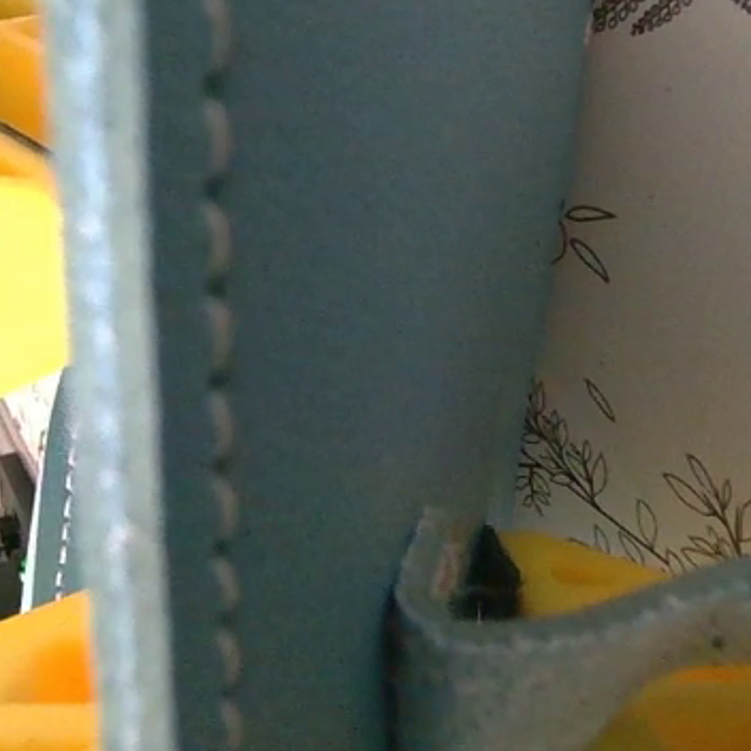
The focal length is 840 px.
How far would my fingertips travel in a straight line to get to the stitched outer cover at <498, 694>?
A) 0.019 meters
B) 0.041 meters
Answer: B)
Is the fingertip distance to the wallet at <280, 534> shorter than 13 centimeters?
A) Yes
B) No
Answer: A)
